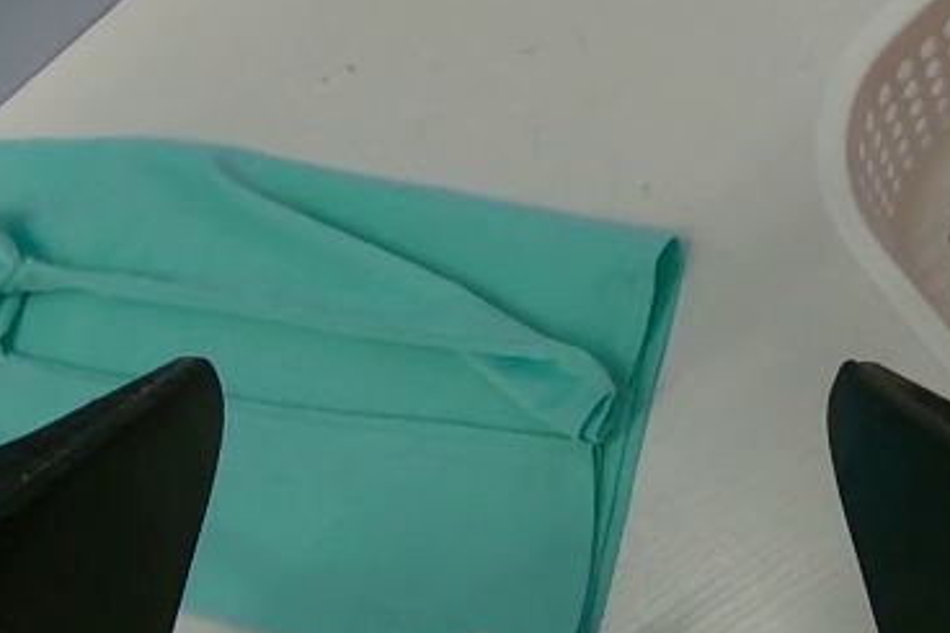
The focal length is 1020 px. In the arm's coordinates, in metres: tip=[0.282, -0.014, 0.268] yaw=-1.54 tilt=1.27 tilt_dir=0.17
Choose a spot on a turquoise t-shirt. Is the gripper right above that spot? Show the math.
Turquoise t-shirt: pixel (434, 357)
Spot straight below the gripper: (805, 528)
Offset right in the picture: about -0.159 m
Offset up in the picture: about 0.081 m
Picture right, in the arm's axes = (cos(yaw), sin(yaw)) = (cos(-1.54), sin(-1.54)) = (0.031, -1.000)
Picture up, in the arm's axes = (-sin(yaw), cos(yaw)) = (1.000, 0.031)
Move = offset right * picture right + offset up * picture up = -0.159 * (0.031, -1.000) + 0.081 * (1.000, 0.031) = (0.076, 0.162) m
Goal = tip + move = (0.282, -0.014) + (0.076, 0.162) = (0.358, 0.148) m
Length of the move = sqrt(0.076^2 + 0.162^2) = 0.179 m
Lined up (within 0.02 m)? 0.179 >= 0.02, so no
